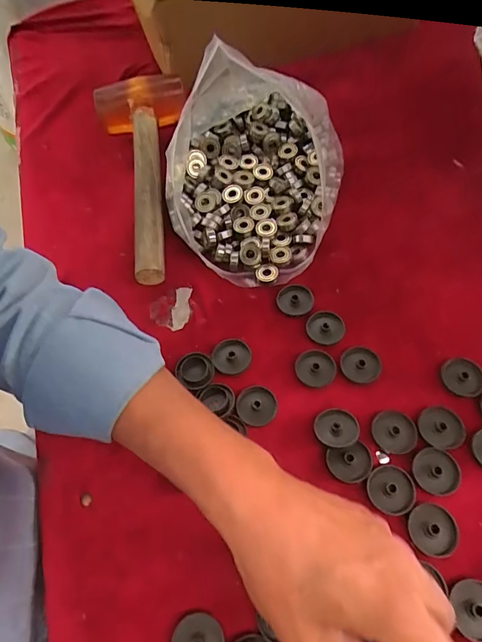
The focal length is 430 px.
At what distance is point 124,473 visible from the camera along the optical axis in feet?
1.080

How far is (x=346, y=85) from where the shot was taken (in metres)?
0.556

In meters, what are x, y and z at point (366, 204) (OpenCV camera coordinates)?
(0.132, -0.123, 0.451)

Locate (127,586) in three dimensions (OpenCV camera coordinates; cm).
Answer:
(-7.8, 18.2, 29.3)

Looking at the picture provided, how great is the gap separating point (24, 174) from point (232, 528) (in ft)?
1.621

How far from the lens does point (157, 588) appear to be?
0.292 metres

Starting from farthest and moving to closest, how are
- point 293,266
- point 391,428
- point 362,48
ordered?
point 362,48 > point 293,266 > point 391,428

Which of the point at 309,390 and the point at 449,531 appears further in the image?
the point at 309,390

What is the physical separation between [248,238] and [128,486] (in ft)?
0.807

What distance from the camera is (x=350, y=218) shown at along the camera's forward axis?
1.419ft

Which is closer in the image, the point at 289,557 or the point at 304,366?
the point at 289,557

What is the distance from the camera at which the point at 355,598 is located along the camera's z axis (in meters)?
0.195

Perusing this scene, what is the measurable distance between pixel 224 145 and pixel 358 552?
15.71 inches

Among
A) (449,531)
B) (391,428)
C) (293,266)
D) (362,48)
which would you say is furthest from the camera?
(362,48)

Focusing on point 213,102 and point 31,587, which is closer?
point 31,587

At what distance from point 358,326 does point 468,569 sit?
0.192 m

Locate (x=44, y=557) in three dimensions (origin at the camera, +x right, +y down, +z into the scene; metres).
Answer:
(-0.141, 0.170, 0.306)

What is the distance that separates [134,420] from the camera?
234mm

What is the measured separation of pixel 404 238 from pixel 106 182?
31.9 cm

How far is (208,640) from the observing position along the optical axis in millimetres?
271

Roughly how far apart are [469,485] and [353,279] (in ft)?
0.635

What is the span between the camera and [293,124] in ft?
1.518

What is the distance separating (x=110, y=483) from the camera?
0.327m
